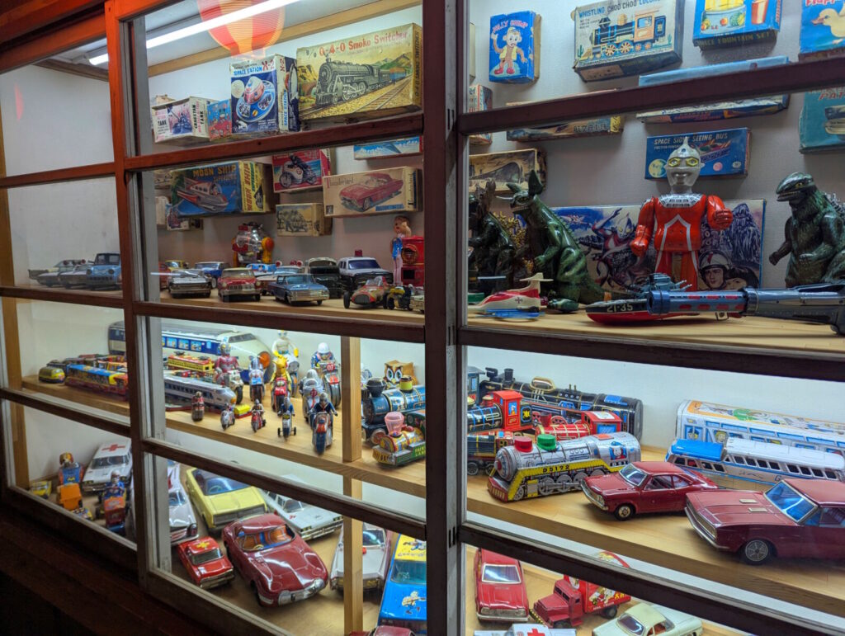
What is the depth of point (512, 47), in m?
1.27
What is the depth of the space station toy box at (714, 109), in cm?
109.5
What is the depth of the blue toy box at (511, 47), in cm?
130.0
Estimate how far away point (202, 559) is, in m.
1.40
